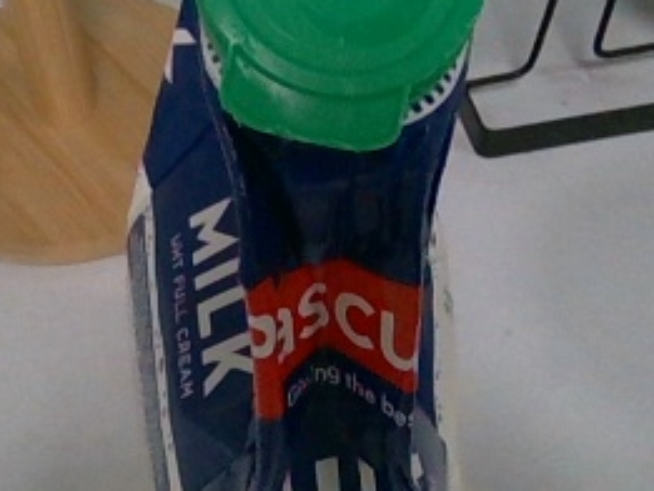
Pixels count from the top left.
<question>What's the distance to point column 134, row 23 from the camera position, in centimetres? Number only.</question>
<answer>36.8</answer>
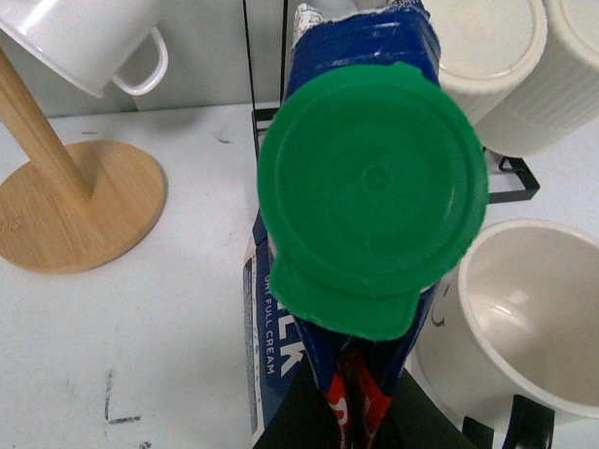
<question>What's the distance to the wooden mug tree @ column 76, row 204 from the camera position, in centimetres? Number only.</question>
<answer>27.8</answer>
